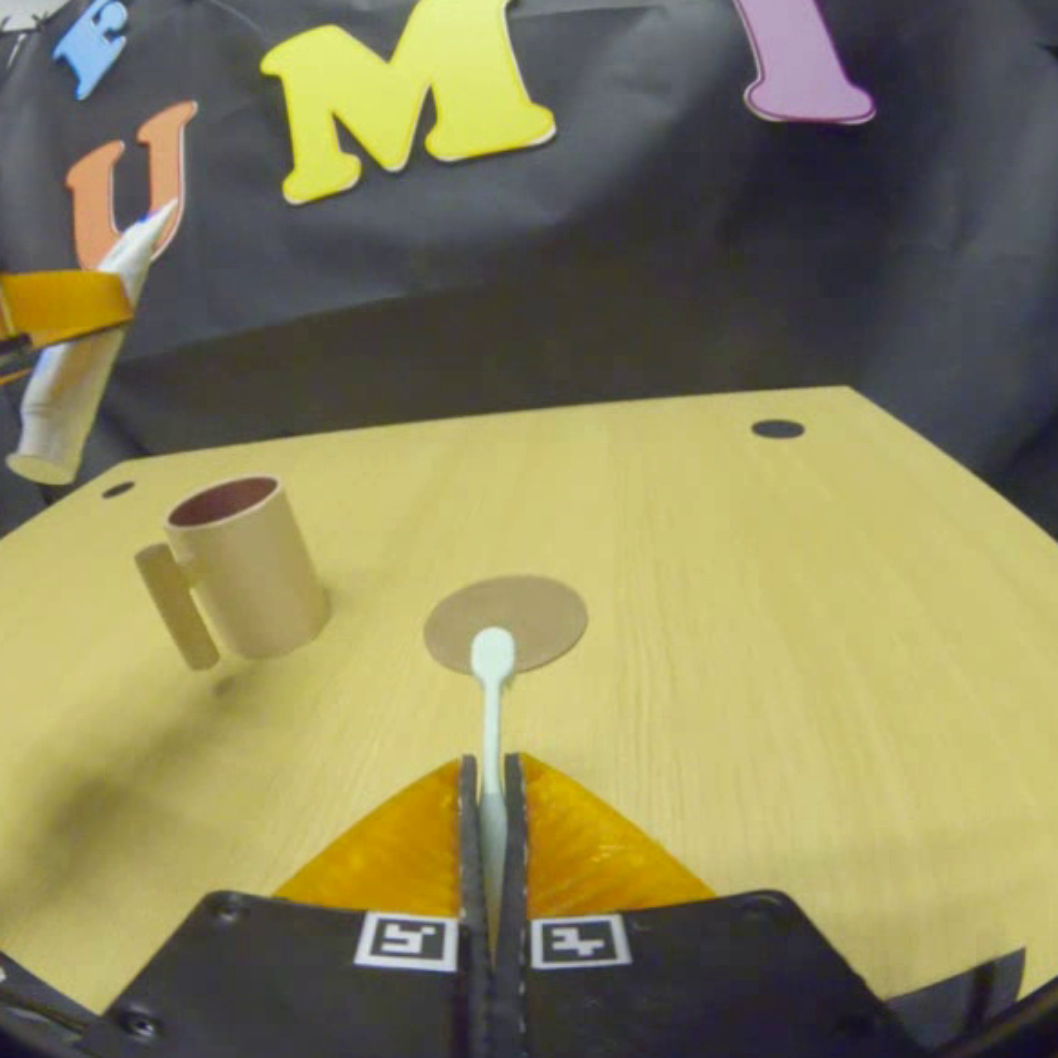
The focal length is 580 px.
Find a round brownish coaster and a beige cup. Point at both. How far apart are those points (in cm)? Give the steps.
Round brownish coaster: at (534, 607), depth ≈ 33.2 cm
Beige cup: at (235, 570), depth ≈ 28.8 cm
Gap in the image plane ≈ 16.5 cm
Depth gap = 33.2 − 28.8 = 4.4 cm
Distance = √(gap in the image plane² + depth gap²) = √(16.5² + 4.4²) = 17.1 cm
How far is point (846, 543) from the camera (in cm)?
33.6
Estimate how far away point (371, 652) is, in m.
0.312
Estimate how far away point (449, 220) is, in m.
0.620
